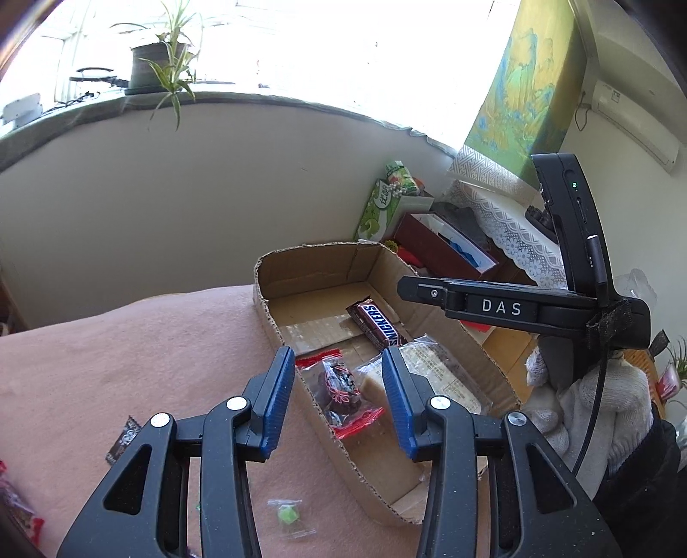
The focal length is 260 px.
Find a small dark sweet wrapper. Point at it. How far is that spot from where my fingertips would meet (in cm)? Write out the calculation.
Where the fingertips would meet: at (337, 354), depth ≈ 13.1 cm
Small dark sweet wrapper: at (366, 312), depth ≈ 27.9 cm
Ahead = object depth - fingertip depth = 27.9 - 13.1 = 14.8 cm
Right of the fingertips ≈ 3.0 cm
Down from the fingertips ≈ -0.6 cm
Total distance = sqrt(ahead^2 + right^2 + down^2) = sqrt(14.8^2 + 3.0^2 + (-0.6)^2) = 15.1 cm
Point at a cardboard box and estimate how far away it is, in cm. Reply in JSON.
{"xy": [304, 291], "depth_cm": 31.0}
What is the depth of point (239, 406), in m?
0.075
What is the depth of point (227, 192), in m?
0.573
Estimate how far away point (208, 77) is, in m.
0.805
